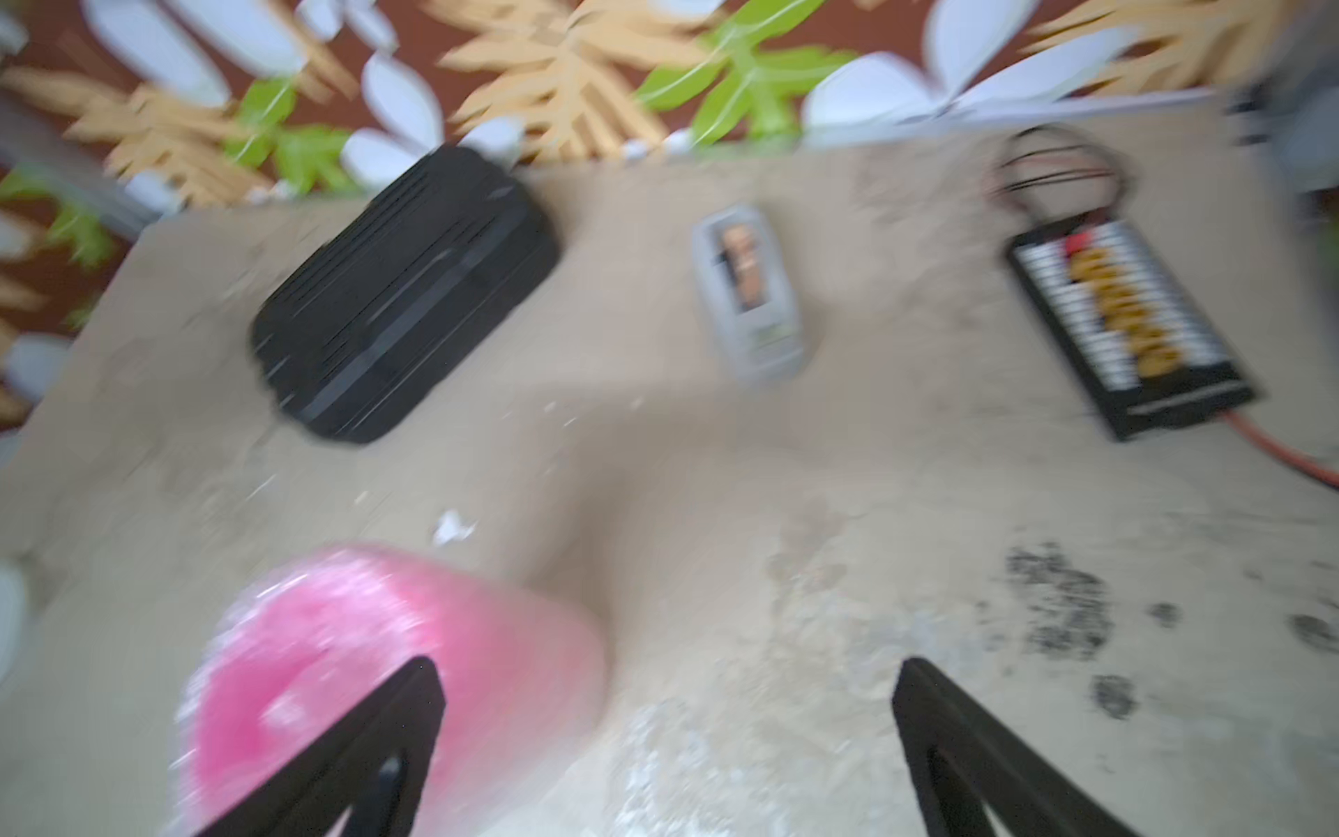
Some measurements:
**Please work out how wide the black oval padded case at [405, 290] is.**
About 14.4 centimeters

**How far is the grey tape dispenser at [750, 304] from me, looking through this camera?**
About 32.1 centimeters

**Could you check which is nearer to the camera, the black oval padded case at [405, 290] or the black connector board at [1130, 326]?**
The black connector board

